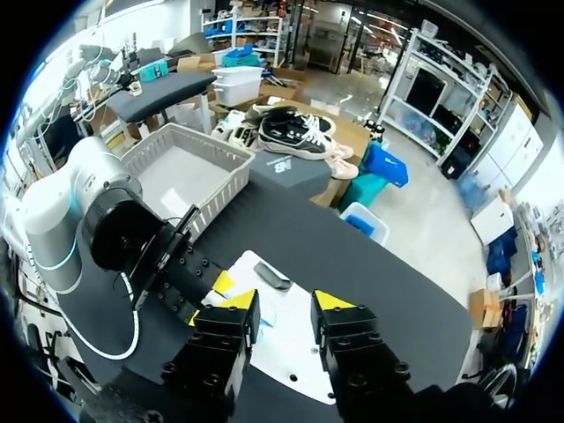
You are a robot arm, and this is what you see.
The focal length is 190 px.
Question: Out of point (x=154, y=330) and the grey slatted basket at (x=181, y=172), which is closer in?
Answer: point (x=154, y=330)

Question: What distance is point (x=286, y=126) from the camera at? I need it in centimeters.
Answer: Somewhere near 61.2 centimeters.

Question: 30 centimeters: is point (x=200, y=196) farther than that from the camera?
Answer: yes

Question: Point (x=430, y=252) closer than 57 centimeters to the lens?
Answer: no

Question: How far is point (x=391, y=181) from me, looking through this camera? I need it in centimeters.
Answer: The depth is 115.2 centimeters.

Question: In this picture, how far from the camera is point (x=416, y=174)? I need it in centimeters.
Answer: About 183.7 centimeters.

